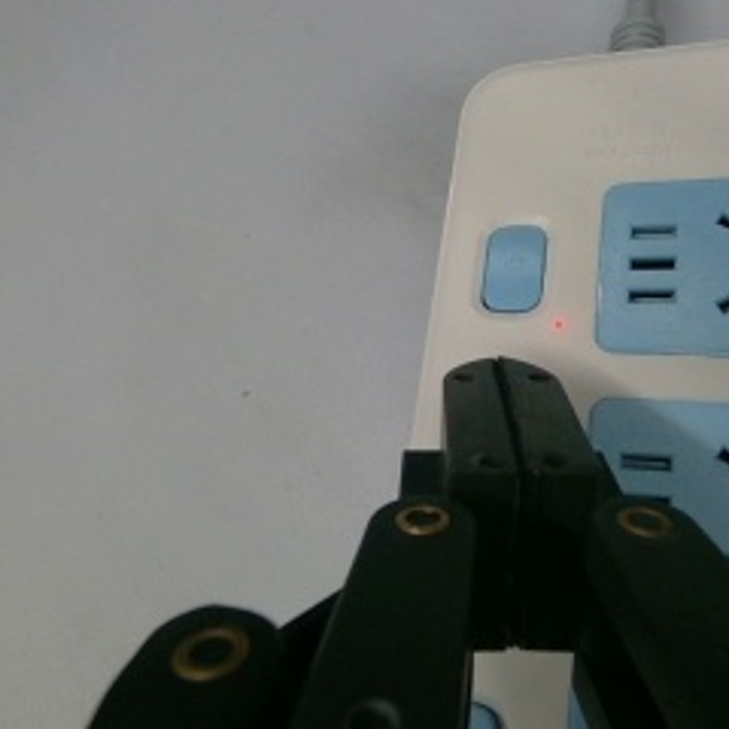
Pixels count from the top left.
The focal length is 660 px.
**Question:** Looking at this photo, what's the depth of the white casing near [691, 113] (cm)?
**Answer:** about 12.5 centimeters

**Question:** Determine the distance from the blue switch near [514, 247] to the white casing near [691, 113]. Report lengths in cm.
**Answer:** about 4.2 centimeters

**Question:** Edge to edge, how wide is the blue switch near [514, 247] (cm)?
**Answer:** about 1.1 centimeters

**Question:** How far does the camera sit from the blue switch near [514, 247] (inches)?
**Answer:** about 5.0 inches

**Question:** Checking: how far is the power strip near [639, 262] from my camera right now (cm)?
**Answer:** about 11.7 centimeters

